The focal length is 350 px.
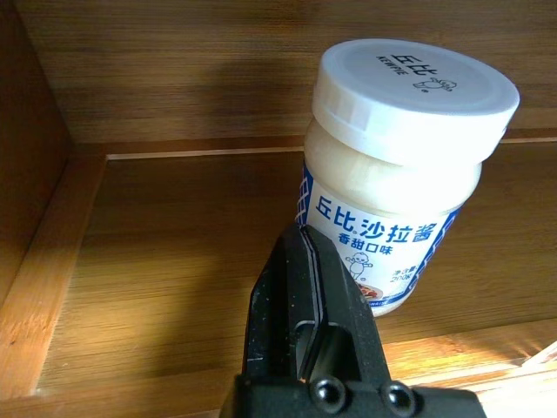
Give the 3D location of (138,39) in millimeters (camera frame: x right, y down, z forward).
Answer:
(-79, -97, 193)

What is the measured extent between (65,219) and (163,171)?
0.193 feet

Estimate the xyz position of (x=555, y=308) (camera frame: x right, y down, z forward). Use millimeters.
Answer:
(126, 45, 153)

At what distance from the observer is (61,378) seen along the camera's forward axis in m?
0.112

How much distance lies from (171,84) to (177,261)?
120 mm

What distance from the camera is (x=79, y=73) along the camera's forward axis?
7.91 inches

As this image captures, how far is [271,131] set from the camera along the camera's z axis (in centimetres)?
24.6

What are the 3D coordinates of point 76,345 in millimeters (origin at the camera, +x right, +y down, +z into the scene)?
(-72, 48, 121)

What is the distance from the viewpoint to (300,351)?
2.75 inches

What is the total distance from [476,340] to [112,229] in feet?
0.555

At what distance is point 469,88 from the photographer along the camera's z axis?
0.291ft

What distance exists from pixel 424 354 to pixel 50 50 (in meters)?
0.242

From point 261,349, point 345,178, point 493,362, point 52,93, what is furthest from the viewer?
point 52,93

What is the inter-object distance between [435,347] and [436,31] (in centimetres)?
19.4

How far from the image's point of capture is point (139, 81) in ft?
0.686

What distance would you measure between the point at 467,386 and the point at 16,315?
0.170 metres

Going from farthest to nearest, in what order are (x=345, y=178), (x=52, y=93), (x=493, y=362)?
(x=52, y=93) → (x=493, y=362) → (x=345, y=178)

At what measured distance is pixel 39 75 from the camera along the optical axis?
192 mm

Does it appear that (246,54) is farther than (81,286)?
Yes

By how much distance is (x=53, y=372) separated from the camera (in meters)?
0.114

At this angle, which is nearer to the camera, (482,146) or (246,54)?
(482,146)

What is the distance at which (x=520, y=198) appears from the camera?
0.222 meters

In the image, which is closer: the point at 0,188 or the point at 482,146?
the point at 482,146
